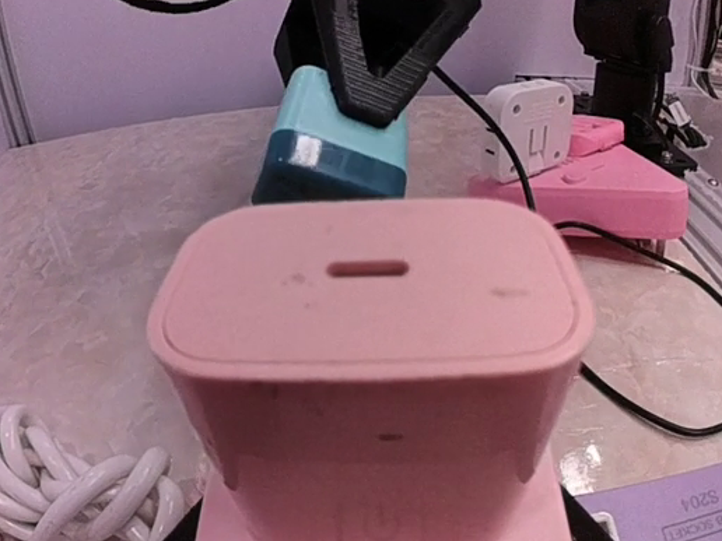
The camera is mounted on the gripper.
Question: Could you estimate how far the spot at pixel 719,234 is from the camera?
a) 473 mm
b) 282 mm
Answer: b) 282 mm

Question: Could you estimate how far the spot at pixel 375,133 is from the camera?
a) 67 mm
b) 139 mm
Answer: b) 139 mm

Question: Could you estimate how far the spot at pixel 72,386 is from the camera?
a) 213 mm
b) 380 mm
c) 119 mm
d) 680 mm
Answer: a) 213 mm

Question: Could you estimate how far the spot at pixel 147,259 is from the camera?
a) 560 mm
b) 1935 mm
c) 1041 mm
d) 301 mm
Answer: d) 301 mm

Question: Could you estimate how far the spot at pixel 549,217 is from the camera?
a) 1424 mm
b) 820 mm
c) 272 mm
d) 472 mm
Answer: c) 272 mm

